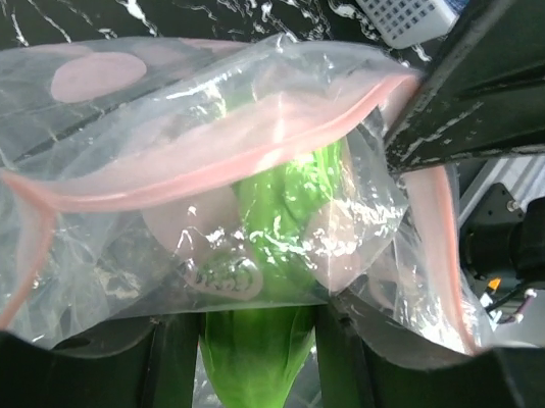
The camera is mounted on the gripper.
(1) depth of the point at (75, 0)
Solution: I'd say 13.8 inches.
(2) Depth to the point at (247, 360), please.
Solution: I'd say 4.9 inches.
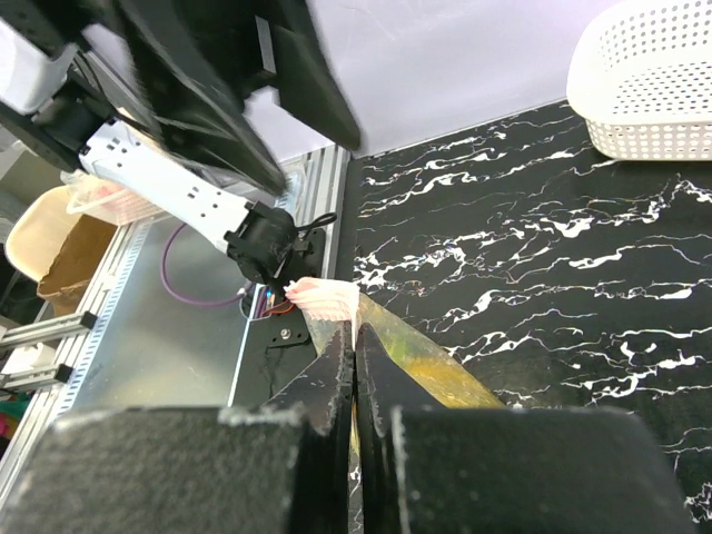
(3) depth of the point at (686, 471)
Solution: I'd say 13.8 inches.
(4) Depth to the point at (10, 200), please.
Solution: I'd say 80.7 inches.
